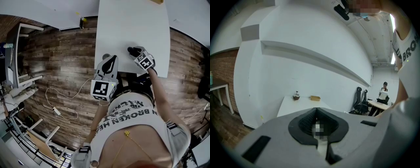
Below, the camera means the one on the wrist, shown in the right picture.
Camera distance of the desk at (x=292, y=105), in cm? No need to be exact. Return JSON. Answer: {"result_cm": 52}
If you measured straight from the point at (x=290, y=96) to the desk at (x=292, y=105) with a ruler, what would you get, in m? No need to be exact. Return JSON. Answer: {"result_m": 0.27}
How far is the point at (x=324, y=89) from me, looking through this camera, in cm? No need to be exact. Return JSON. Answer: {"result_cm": 99}
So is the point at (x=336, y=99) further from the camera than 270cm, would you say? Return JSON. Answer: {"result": false}
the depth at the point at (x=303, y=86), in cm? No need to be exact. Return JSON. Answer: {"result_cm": 81}
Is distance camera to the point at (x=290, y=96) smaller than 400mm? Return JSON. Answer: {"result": false}
